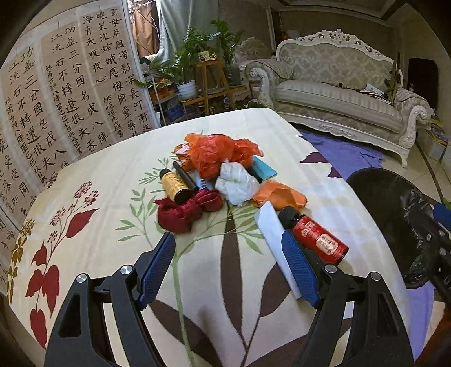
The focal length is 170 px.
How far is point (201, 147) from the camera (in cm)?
17.5
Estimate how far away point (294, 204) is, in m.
0.16
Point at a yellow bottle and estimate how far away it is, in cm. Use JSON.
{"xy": [174, 186], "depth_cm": 19.3}
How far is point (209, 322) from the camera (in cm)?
10.5
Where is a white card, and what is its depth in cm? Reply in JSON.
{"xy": [271, 229], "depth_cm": 14.7}
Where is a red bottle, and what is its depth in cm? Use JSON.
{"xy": [318, 237], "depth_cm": 12.2}
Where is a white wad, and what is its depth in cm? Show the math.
Position in the image: (238, 183)
Edges: (220, 169), (251, 198)
Size in the image = √((251 − 220)² + (198 − 169)²) = 42 px
Actual size ≈ 4.4 cm
Depth = focal length × actual size ÷ size in the image = 170 × 4.4 ÷ 42 = 17.8 cm
